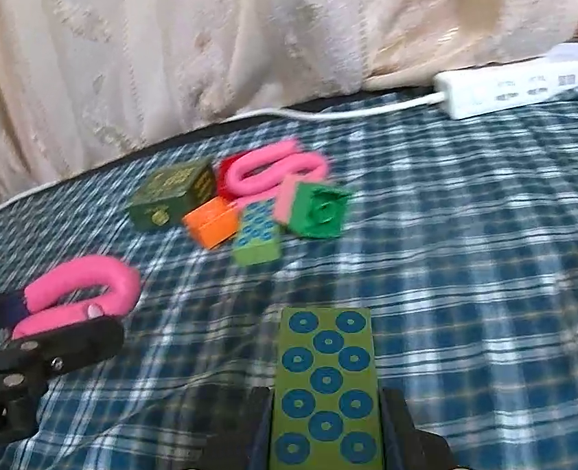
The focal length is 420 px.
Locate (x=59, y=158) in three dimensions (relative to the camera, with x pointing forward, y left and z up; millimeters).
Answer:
(618, 378, 135)

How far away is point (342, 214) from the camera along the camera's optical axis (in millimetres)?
274

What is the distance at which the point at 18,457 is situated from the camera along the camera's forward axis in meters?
0.194

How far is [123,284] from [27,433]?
0.283 feet

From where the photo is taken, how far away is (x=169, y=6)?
18.09 inches

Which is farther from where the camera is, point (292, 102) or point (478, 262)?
point (292, 102)

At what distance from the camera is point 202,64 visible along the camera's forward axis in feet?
1.643

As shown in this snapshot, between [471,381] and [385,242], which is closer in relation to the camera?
[471,381]

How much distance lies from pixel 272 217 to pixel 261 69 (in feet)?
0.893

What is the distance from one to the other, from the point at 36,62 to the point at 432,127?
53.2 cm

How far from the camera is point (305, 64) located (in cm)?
46.2

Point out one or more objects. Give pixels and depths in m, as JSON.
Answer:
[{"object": "green studded block", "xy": [328, 397], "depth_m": 0.111}, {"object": "white power strip", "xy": [513, 88], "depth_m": 0.373}]

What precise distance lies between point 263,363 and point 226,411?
31mm

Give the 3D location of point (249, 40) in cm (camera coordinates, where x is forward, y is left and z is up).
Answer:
(45.1, 4.9, 22.5)

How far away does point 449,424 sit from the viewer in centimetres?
14.9

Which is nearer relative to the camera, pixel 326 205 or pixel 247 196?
pixel 326 205

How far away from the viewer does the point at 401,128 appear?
39.6 cm

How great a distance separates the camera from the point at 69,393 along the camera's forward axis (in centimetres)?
22.9
